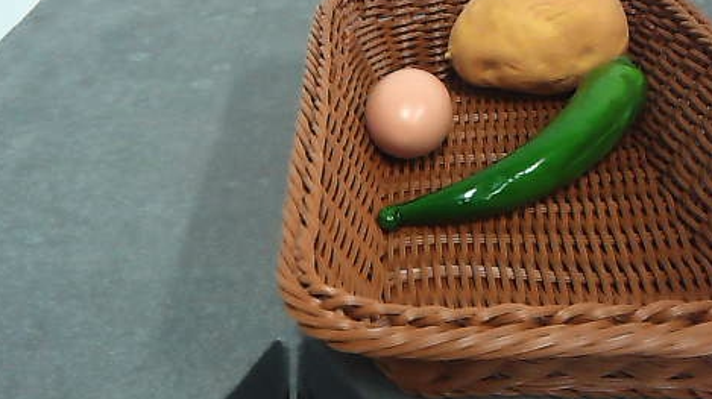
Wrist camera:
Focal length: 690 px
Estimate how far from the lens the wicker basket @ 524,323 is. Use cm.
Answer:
Approx. 19.7cm
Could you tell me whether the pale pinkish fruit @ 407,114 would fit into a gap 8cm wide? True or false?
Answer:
True
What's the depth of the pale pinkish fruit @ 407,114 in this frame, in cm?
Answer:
Approx. 33.0cm
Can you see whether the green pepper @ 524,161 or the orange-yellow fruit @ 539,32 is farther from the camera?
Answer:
The orange-yellow fruit
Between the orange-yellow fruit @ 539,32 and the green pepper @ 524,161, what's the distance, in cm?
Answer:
Approx. 9.0cm
